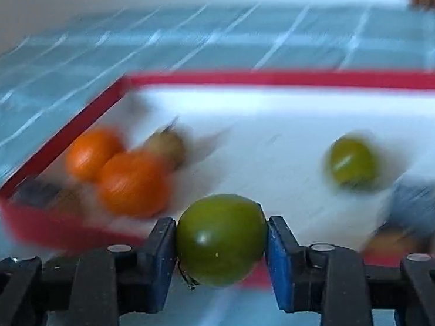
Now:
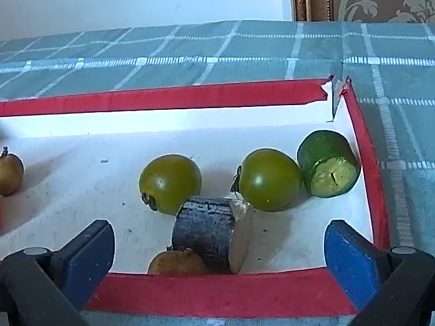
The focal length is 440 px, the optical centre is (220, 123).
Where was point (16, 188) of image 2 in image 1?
[180, 162]
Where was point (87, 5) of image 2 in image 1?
out of view
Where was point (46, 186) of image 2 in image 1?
[215, 162]
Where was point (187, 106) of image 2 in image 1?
[351, 89]
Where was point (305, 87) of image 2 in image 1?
out of view
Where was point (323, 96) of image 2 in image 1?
out of view
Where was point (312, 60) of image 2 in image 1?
out of view
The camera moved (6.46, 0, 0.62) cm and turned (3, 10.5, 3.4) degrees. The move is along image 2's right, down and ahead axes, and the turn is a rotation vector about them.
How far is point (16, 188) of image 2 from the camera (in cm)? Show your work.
Same point in image 1: (180, 162)
Lens distortion: too large to triangulate
Depth by eye ≈ 28.1 cm
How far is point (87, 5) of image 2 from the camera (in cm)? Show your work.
Same point in image 1: out of view, so can't triangulate
Depth by eye ≈ 89.6 cm
